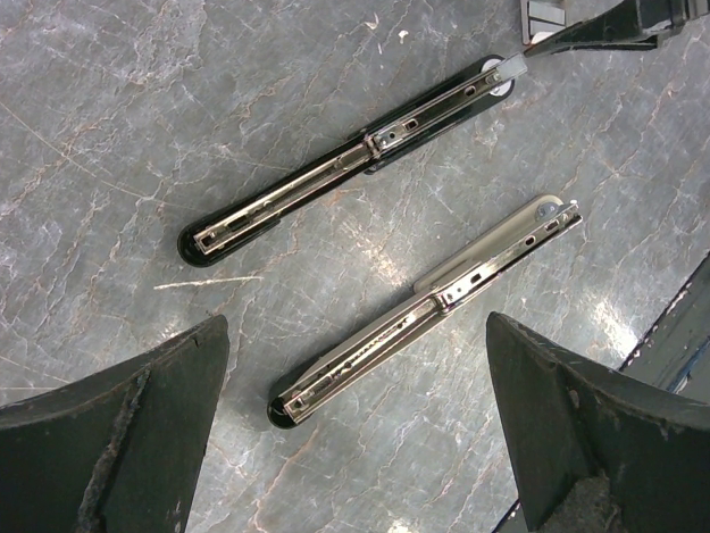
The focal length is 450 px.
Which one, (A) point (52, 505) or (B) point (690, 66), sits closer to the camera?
(A) point (52, 505)

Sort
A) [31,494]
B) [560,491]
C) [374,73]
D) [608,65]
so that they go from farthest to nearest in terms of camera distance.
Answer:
1. [608,65]
2. [374,73]
3. [560,491]
4. [31,494]

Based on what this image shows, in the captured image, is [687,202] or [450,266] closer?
[450,266]

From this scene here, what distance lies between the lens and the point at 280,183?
0.286 metres

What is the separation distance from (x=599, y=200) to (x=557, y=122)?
0.266 ft

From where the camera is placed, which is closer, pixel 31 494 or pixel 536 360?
pixel 31 494

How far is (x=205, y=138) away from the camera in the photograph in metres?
0.296

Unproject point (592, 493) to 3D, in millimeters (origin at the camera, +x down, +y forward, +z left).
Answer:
(42, 81, -44)

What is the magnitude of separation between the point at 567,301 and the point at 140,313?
341 millimetres

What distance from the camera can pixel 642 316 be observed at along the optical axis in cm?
41.5

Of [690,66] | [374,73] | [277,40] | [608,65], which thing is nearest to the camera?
[277,40]

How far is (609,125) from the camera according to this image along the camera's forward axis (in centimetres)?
39.7

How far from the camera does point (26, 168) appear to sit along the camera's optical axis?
26.7 centimetres

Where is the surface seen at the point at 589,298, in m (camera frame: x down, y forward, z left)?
(0.029, 0.395, -0.211)

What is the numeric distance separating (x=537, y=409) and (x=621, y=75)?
41.3 cm

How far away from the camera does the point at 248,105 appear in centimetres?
30.4

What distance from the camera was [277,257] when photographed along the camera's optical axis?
312 mm

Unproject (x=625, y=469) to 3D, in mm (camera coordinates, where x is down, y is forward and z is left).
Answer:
(33, 70, -44)

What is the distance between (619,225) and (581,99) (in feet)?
0.392

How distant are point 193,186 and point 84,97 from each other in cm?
8.2

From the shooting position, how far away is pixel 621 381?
0.088 metres

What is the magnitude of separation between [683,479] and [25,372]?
1.063ft

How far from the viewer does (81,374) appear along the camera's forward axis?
0.278 m
